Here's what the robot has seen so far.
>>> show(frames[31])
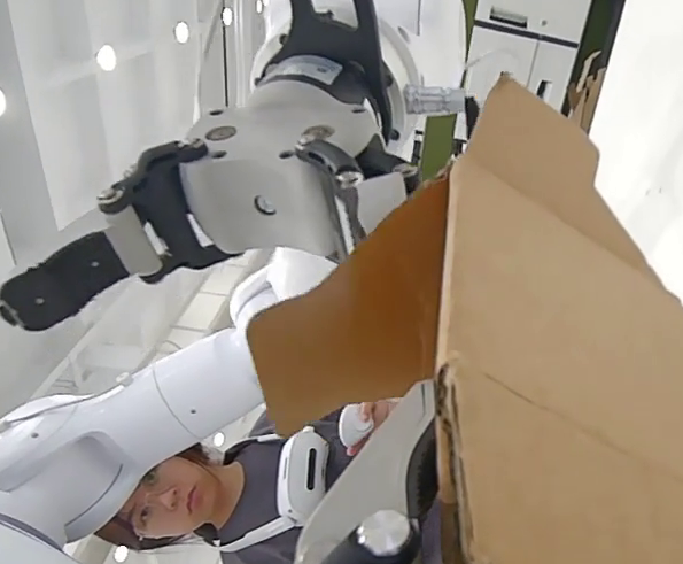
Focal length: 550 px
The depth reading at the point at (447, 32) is 30.1 centimeters.
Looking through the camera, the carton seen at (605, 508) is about 7.0 centimeters away.
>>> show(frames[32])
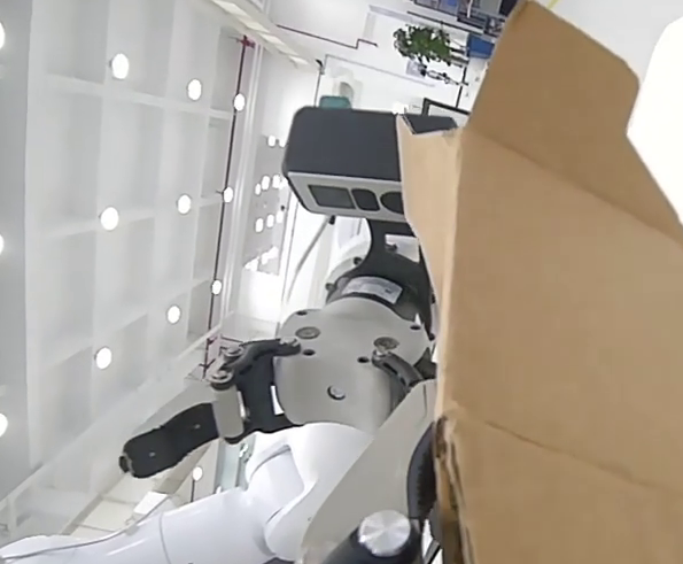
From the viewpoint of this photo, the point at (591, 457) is 6.9 centimeters away.
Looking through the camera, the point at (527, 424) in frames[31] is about 7.8 centimeters away.
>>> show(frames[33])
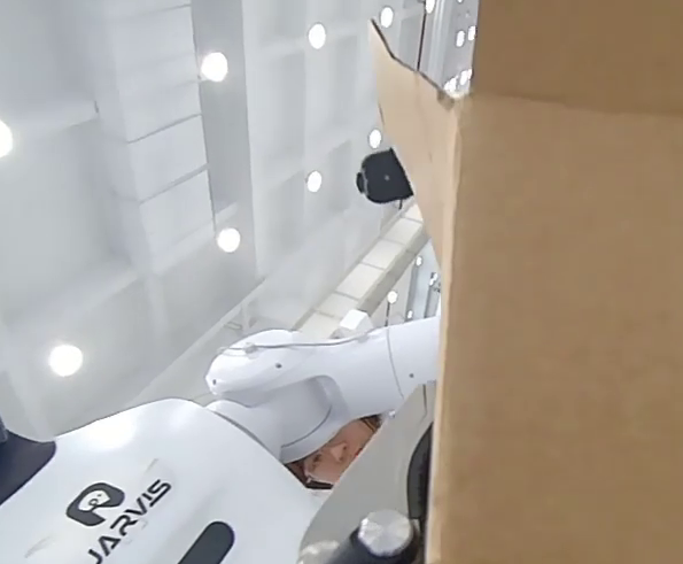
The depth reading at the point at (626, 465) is 5.8 centimeters.
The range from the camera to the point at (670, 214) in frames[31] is 37.7 centimeters.
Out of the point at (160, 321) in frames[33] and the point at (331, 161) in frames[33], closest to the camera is the point at (160, 321) in frames[33].
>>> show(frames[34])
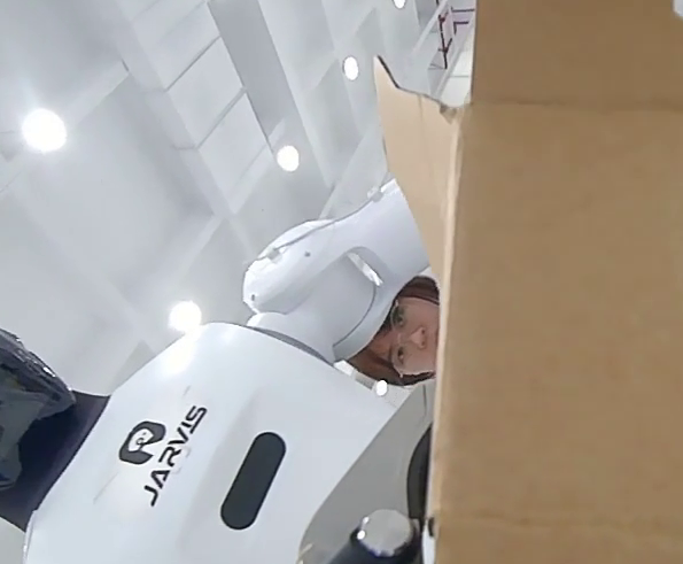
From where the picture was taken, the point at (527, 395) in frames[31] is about 8.3 centimeters away.
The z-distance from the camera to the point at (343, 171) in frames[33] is 709.3 centimeters.
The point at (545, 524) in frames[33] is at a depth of 5.5 centimeters.
